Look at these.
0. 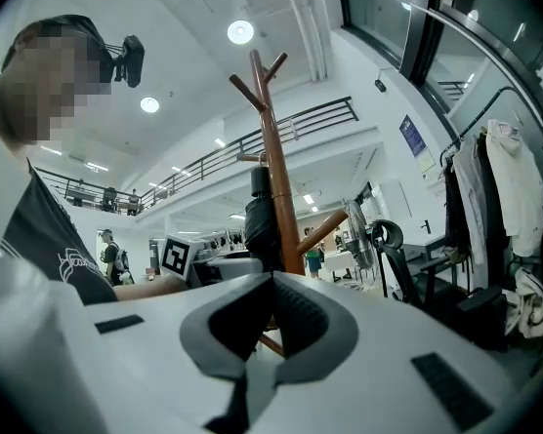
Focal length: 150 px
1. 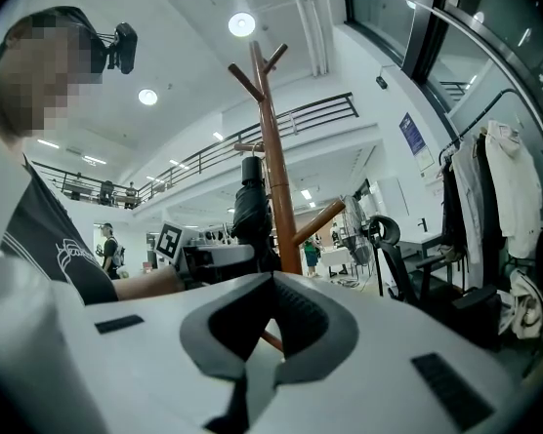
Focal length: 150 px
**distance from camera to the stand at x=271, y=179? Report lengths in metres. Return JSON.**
{"estimate_m": 0.23}

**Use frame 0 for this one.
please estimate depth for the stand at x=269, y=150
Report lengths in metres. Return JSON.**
{"estimate_m": 0.24}

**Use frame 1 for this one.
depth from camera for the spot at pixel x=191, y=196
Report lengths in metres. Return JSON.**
{"estimate_m": 3.22}

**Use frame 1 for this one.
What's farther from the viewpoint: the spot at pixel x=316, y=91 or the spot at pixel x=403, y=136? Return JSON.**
{"estimate": "spot at pixel x=316, y=91"}

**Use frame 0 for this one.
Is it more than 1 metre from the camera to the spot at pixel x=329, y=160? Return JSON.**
{"estimate": true}

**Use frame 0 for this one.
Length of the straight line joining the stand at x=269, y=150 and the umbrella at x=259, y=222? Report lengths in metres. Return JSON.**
{"estimate_m": 0.13}

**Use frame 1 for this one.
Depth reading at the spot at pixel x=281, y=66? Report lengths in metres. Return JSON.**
{"estimate_m": 2.62}

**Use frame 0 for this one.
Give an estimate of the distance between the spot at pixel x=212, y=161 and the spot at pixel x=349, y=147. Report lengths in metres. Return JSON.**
{"estimate_m": 3.14}

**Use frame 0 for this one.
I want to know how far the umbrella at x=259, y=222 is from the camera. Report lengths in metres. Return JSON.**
{"estimate_m": 0.23}

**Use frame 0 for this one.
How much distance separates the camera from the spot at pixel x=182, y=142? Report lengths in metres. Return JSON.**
{"estimate_m": 4.32}

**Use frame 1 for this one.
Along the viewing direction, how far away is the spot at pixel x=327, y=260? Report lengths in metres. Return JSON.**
{"estimate_m": 3.71}

